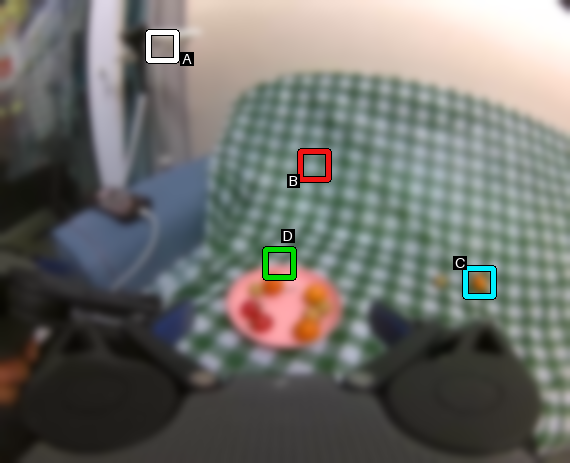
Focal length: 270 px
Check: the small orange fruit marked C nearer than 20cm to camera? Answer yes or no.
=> no
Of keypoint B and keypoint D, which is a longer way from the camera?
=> keypoint B
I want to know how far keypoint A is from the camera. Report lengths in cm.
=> around 66.2cm
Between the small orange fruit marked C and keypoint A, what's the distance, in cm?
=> around 115.3cm
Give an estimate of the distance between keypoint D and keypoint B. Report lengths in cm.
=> around 32.7cm
